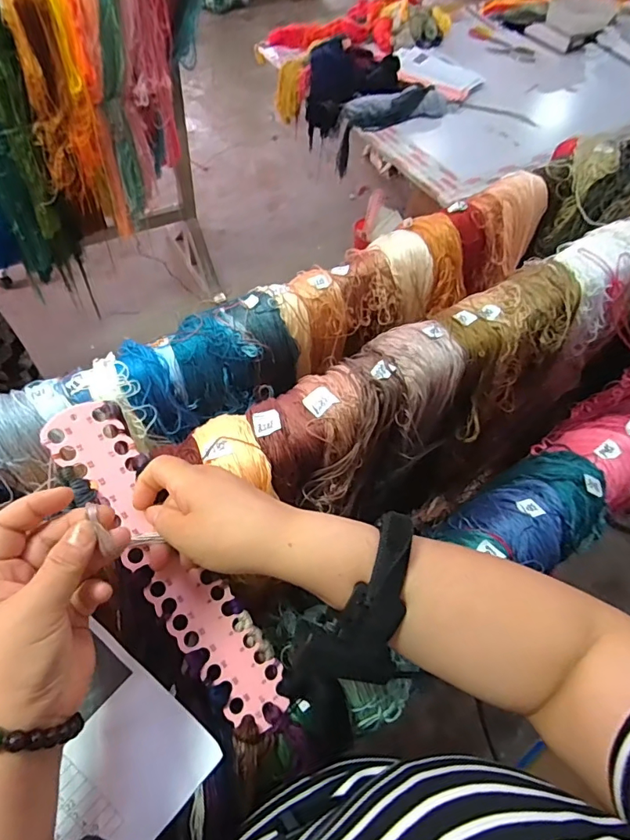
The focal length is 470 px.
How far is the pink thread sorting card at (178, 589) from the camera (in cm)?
37.1
